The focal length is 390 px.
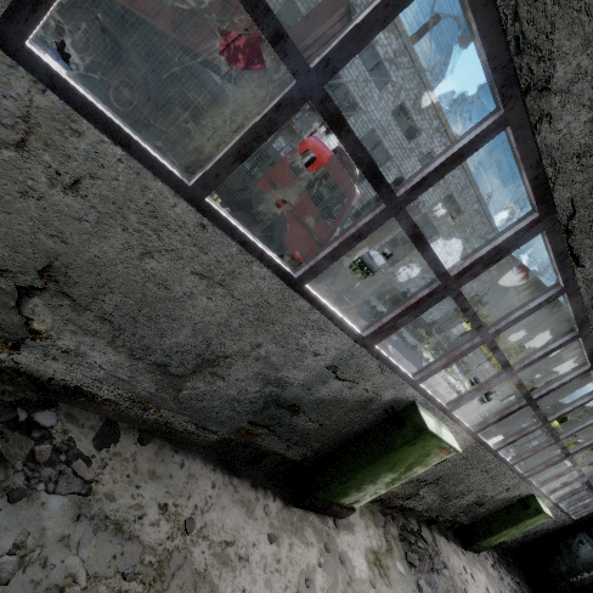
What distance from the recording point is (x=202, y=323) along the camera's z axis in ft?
12.6

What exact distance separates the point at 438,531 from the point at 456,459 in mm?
3924

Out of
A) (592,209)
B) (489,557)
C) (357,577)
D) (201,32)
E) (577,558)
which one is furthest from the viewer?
(577,558)

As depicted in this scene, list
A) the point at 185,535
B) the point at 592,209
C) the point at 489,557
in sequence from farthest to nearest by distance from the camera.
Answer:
the point at 489,557
the point at 185,535
the point at 592,209

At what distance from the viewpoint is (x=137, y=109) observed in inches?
390

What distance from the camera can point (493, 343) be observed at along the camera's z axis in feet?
17.2

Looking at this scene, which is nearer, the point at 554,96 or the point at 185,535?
the point at 554,96

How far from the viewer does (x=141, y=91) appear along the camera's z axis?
9.80m

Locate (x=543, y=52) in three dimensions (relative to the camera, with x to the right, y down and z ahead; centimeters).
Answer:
(184, -180, 287)

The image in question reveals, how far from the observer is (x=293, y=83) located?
2739 millimetres

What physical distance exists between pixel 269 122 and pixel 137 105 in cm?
865

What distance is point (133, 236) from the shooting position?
313 centimetres

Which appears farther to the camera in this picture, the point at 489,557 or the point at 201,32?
the point at 489,557

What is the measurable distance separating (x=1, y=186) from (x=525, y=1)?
12.2 ft

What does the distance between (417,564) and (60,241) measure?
8.65 meters

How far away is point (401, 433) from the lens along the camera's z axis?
5533 millimetres

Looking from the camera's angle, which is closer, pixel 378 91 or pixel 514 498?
pixel 514 498

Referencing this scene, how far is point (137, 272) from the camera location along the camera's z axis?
3.34 metres

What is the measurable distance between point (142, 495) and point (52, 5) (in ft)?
13.8

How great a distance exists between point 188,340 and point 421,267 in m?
35.2

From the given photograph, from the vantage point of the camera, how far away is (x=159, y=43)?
19.7 m

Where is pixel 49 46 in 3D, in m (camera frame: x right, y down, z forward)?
(-5.94, -6.00, 9.92)

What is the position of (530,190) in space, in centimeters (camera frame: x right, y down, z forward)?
(228, -103, 372)
